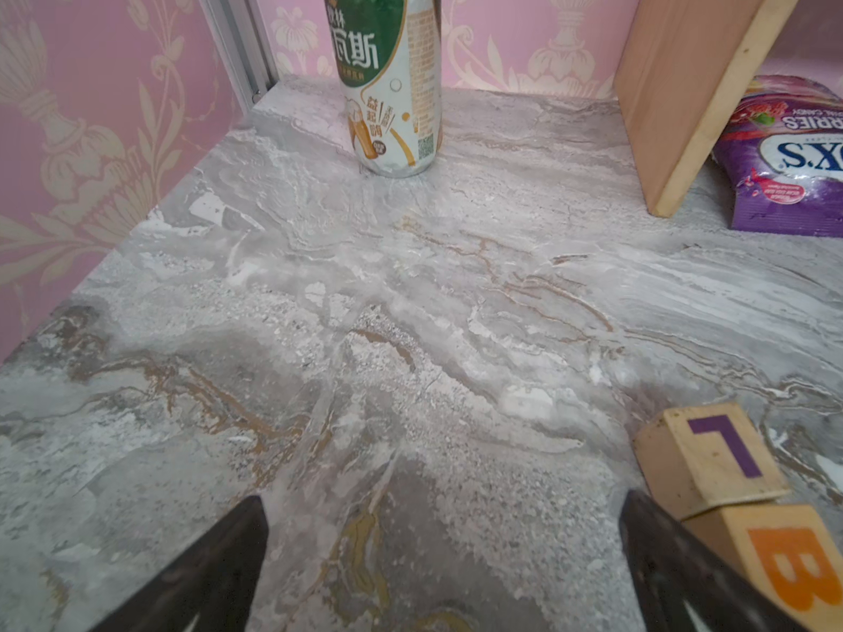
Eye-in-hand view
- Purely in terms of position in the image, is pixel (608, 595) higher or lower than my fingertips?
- lower
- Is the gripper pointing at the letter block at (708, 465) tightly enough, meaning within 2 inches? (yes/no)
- no
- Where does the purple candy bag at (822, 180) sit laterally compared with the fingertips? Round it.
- right: 0.23 meters
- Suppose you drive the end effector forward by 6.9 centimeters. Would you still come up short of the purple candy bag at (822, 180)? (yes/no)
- yes
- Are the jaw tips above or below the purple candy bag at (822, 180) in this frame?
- below
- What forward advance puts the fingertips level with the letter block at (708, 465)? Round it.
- 0.02 meters
